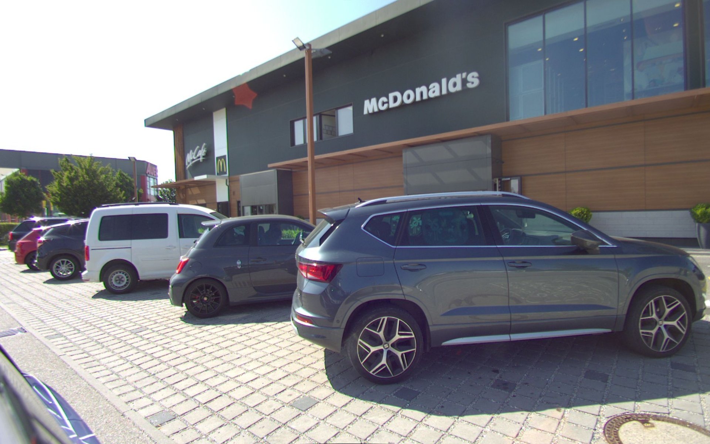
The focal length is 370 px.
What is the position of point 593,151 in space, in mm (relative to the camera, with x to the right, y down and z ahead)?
(7840, -2159, 11842)

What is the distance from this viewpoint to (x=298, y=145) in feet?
69.6

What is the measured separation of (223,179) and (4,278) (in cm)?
1501

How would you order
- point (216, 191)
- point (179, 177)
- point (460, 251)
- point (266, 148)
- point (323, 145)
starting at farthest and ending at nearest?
point (179, 177) → point (216, 191) → point (266, 148) → point (323, 145) → point (460, 251)

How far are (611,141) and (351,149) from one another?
34.8 feet

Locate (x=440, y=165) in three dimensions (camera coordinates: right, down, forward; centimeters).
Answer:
(346, -204, 1399)

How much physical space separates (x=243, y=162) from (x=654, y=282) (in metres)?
23.4

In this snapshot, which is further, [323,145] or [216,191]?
[216,191]

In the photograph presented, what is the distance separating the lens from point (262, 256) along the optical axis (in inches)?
222

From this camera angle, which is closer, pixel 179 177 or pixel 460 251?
pixel 460 251

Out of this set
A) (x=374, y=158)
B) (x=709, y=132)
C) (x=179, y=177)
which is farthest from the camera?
(x=179, y=177)

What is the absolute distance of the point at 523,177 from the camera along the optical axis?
1320 cm

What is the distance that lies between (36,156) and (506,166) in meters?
68.8

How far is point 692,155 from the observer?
10376 millimetres

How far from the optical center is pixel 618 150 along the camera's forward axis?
37.6ft

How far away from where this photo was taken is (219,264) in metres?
5.50

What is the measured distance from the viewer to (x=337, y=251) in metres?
3.20

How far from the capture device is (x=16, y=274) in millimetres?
11602

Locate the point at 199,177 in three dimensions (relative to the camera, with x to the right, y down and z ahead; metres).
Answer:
(-11.39, -3.19, 28.08)

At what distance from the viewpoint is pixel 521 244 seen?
10.8 ft

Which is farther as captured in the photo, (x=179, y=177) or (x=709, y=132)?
(x=179, y=177)

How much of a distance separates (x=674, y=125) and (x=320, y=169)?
46.7 feet

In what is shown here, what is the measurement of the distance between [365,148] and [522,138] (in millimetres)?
6049
